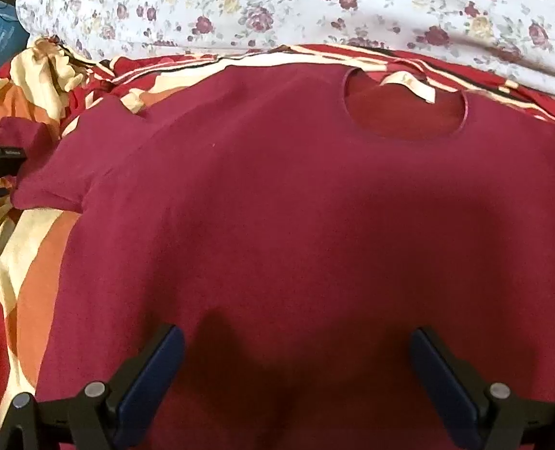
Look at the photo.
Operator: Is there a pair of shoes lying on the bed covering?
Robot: No, there are no shoes to be seen.
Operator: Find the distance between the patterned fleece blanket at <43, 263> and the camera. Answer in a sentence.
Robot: Its depth is about 0.184m.
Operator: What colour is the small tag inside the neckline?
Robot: The tag is a cream or off-white colour.
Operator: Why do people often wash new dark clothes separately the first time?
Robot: The dye may run onto other clothes
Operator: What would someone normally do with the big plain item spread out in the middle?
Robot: Wear it on the upper body
